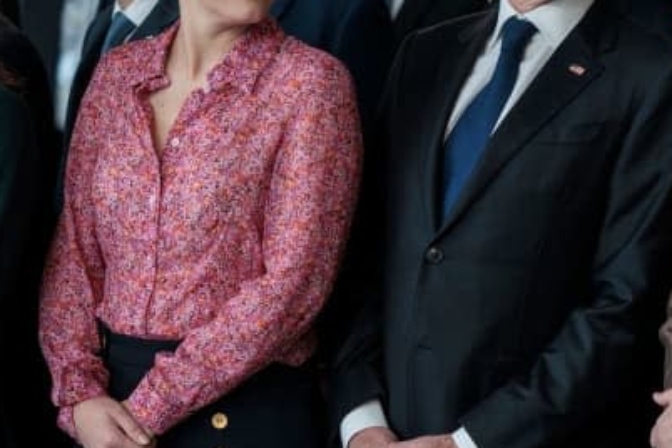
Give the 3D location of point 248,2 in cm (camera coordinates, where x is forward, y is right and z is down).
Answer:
(592, -15, -37)

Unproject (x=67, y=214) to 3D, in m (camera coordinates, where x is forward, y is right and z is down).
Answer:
(6.10, -0.46, -0.02)

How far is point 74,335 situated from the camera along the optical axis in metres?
5.92

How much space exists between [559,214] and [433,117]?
1.32ft

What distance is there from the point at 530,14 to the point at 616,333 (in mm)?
673

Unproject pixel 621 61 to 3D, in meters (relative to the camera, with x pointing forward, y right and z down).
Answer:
(5.74, 0.46, -0.26)

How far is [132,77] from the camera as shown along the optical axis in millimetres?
6084

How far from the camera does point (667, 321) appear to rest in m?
5.48

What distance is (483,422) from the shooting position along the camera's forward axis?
5.51 m

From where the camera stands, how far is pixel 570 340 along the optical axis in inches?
217

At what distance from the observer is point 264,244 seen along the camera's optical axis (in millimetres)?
5850

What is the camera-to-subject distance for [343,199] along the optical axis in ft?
19.2

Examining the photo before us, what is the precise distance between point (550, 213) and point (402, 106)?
1.85 feet

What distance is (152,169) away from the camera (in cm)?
588

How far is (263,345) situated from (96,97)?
0.70 m

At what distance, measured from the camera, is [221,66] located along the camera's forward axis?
5.93 metres

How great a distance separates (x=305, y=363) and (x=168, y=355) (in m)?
0.32

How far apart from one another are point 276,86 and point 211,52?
0.21 m
